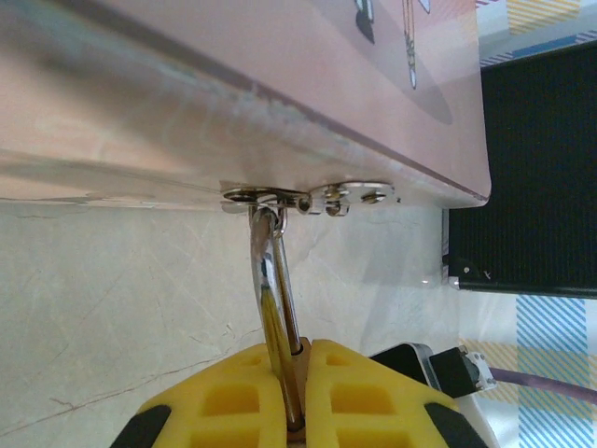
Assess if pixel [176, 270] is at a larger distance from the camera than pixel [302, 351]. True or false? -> true
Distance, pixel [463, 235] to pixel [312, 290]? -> Pixel [463, 235] and pixel [312, 290] sit about 32.9 cm from each other.
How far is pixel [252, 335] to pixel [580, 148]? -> The straight-line distance between pixel [252, 335] and pixel [580, 148] is 43.9 cm.
